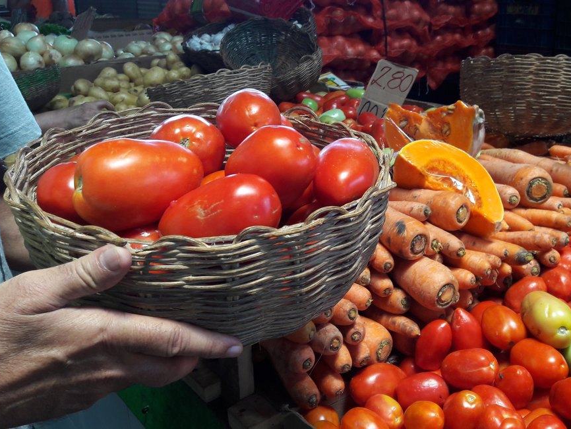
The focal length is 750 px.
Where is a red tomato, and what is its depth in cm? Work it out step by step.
Pixel: (132, 181)
Opposite edges: (74, 197), (200, 163)
Size in the image = √((200 - 74)² + (197 - 163)²) = 131 px
Actual size ≈ 10.4 cm
Depth = focal length × actual size / size in the image = 750 × 10.4 / 131 = 59.5 cm
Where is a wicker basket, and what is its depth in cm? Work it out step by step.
Pixel: (209, 267)
Opposite edges: (7, 200), (361, 270)
Size in the image = √((361 - 7)² + (270 - 200)²) = 361 px
Actual size ≈ 27.5 cm
Depth = focal length × actual size / size in the image = 750 × 27.5 / 361 = 57.1 cm
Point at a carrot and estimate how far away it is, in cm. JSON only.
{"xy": [559, 173], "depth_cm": 119.3}
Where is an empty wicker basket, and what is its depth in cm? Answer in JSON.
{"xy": [535, 93], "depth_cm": 128.4}
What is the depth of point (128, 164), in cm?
59.4
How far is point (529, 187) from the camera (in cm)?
103.9
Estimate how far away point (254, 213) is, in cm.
58.4
